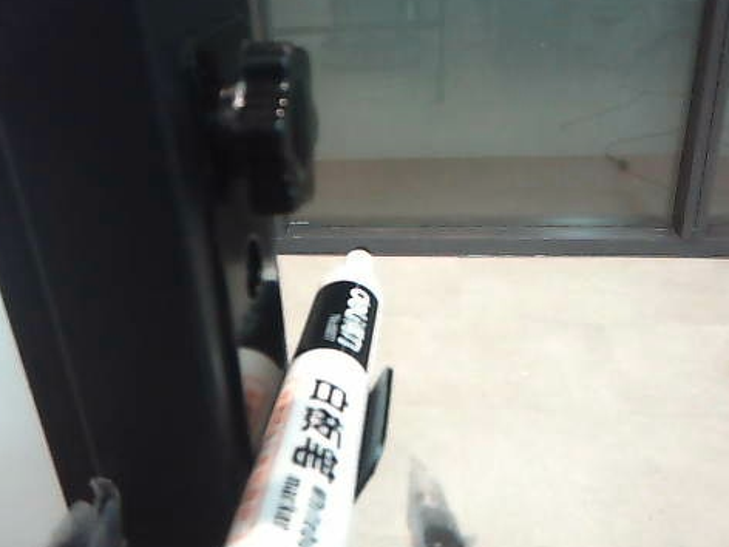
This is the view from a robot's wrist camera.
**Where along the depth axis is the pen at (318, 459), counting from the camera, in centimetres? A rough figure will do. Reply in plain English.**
In camera coordinates, the pen at (318, 459) has a depth of 10 cm.

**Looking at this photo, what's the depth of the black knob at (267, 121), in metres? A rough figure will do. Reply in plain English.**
The depth of the black knob at (267, 121) is 0.08 m.

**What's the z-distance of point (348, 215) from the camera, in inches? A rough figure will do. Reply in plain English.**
Along the camera's viewing axis, point (348, 215) is 74 in out.

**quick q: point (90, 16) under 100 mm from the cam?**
Yep

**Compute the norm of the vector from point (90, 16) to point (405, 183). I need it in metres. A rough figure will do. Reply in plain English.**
Point (90, 16) and point (405, 183) sit about 1.77 m from each other.

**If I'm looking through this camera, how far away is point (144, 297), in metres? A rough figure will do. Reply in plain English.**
From the lens, point (144, 297) is about 0.09 m away.

